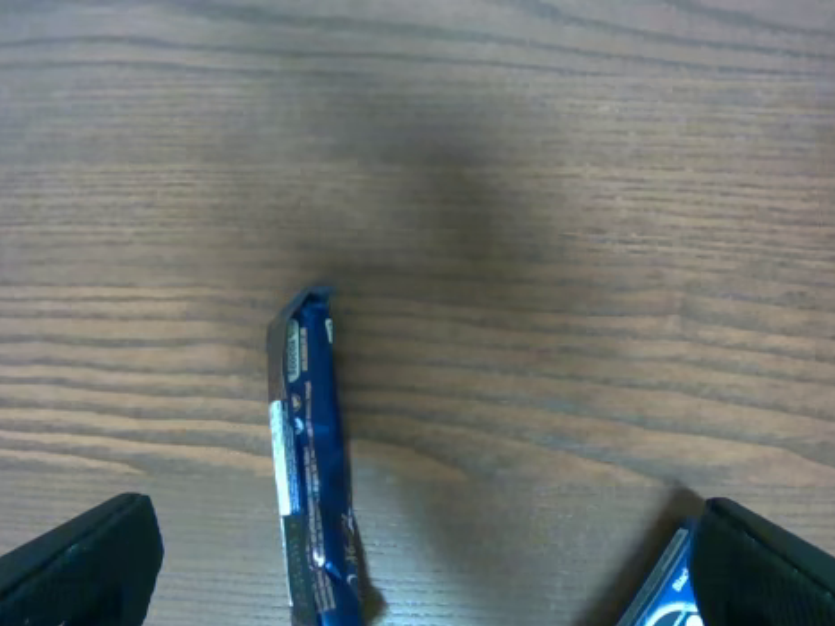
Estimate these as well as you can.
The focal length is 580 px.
### From the jaws, how far left or right is the thin blue packet at pixel <310, 449>? Report lengths in m. Roughly is fine. Tell me briefly.
Probably 0.04 m left.

### Along the approach direction, how far is the thin blue packet at pixel <310, 449> past the fingertips? Report lengths in m. Roughly is fine. Tell me briefly.
It's 0.10 m.

